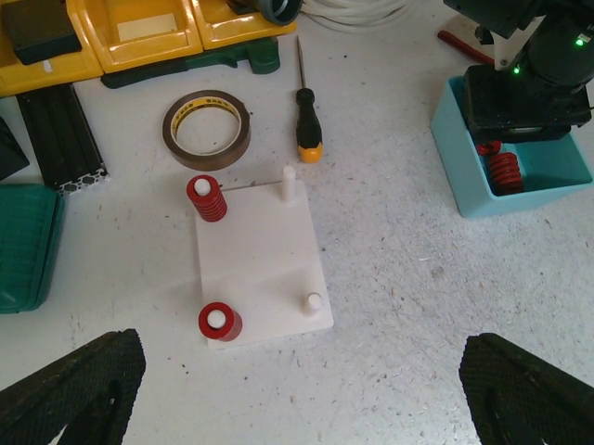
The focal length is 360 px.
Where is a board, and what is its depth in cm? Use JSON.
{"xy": [264, 269], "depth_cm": 36.1}
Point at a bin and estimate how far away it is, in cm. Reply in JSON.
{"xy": [543, 193], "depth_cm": 33.8}
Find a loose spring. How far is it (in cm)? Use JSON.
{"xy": [503, 171], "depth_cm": 39.0}
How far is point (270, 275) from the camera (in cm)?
35.8
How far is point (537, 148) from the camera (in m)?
0.404
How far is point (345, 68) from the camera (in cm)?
47.1
